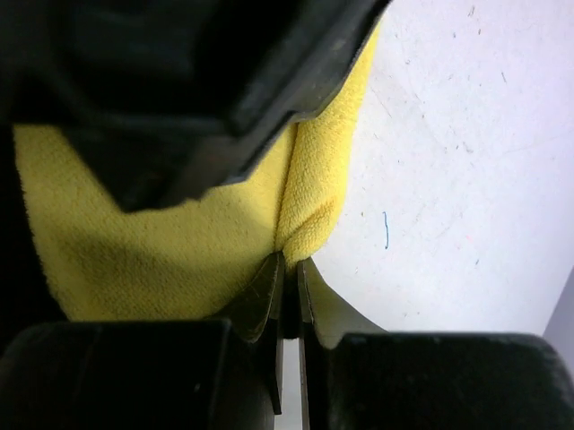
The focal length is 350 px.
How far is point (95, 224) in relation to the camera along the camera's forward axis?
0.339ft

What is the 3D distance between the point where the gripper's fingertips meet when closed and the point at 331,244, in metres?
0.034

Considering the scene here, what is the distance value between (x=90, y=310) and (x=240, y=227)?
5.6 centimetres

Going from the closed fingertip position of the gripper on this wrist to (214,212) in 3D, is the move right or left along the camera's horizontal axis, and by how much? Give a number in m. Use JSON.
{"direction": "left", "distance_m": 0.027}

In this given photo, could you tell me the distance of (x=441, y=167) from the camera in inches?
8.72

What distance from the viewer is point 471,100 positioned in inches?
8.79

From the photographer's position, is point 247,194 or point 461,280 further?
point 461,280

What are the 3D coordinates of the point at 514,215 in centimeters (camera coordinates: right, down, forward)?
(19.9, -0.5, 31.7)

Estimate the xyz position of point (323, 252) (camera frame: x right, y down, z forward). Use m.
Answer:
(0.014, 0.016, 0.175)

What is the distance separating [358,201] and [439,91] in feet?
0.274

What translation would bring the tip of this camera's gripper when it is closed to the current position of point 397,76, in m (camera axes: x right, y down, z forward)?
(0.053, -0.090, 0.026)

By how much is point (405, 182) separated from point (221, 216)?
11.8 centimetres

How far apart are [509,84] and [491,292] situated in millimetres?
185

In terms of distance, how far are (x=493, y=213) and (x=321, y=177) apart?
215 mm

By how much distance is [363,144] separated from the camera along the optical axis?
17.3 cm

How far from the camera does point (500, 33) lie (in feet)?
0.736

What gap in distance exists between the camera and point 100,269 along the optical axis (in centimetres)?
10.9

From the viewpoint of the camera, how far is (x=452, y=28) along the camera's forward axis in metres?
0.192

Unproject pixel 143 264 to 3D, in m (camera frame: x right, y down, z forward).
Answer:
(-0.050, 0.015, 0.116)

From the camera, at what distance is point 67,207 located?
0.098 meters

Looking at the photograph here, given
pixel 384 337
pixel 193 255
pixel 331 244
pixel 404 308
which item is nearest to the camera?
pixel 384 337

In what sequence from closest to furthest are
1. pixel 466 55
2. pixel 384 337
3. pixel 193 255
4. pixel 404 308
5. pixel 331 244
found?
pixel 384 337, pixel 193 255, pixel 331 244, pixel 466 55, pixel 404 308

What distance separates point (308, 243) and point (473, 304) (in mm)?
235

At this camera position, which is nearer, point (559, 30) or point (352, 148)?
point (352, 148)

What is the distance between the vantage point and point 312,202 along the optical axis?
5.47 inches

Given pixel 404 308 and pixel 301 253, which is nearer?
pixel 301 253

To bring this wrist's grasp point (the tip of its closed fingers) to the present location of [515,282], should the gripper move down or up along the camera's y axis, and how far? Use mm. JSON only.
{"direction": "down", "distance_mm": 47}
